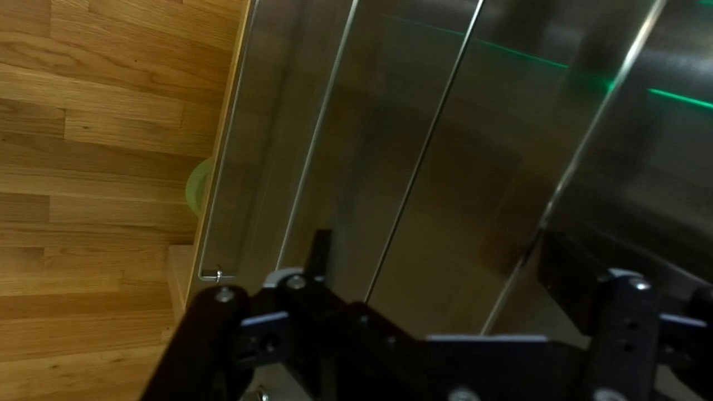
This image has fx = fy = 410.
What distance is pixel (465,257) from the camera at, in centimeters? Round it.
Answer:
21
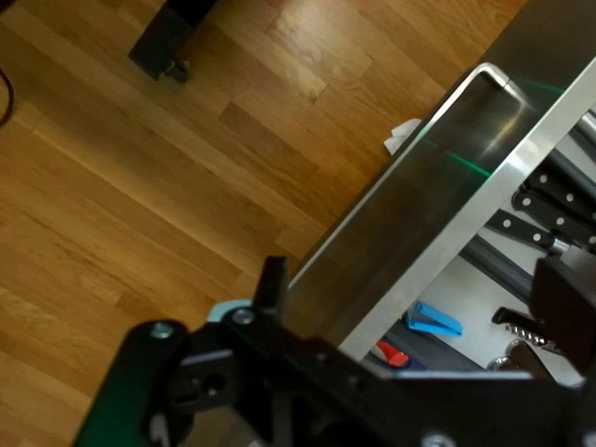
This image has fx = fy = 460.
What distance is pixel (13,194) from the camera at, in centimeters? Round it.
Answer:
113
